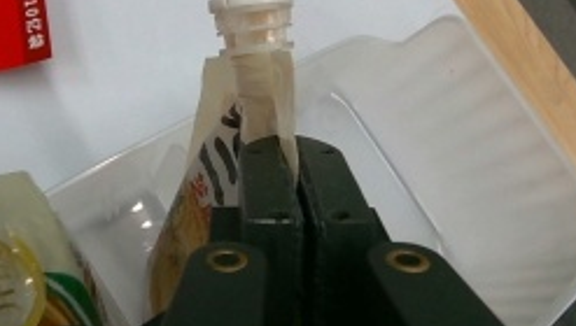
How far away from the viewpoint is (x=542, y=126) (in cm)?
24.3

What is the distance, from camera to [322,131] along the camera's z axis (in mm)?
298

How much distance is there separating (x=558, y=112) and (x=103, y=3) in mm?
344

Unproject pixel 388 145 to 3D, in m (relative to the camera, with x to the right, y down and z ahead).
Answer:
(0.058, -0.011, 0.307)

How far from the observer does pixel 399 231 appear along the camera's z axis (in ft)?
0.977

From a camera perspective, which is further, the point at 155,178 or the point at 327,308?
the point at 155,178

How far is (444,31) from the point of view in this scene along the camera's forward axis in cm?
24.6

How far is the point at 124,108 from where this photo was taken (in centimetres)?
25.7

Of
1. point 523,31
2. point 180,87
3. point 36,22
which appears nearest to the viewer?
point 36,22

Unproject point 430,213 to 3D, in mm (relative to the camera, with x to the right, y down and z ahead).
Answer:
(82, 29, 305)

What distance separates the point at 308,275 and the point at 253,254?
0.014 meters

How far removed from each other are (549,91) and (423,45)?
208 mm

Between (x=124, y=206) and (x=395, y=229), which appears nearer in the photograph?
(x=124, y=206)

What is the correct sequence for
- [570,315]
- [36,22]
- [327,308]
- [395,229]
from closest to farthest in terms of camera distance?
1. [327,308]
2. [36,22]
3. [395,229]
4. [570,315]

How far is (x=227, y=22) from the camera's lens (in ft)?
0.323

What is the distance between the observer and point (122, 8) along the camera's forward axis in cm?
27.3

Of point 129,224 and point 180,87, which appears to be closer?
point 129,224

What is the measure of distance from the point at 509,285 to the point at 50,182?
0.232m

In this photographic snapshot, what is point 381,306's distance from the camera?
68mm

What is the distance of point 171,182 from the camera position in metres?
0.245

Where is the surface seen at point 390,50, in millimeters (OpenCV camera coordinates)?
(52, -59, 267)

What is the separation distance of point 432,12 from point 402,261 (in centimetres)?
32.3

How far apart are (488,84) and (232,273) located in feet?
0.698
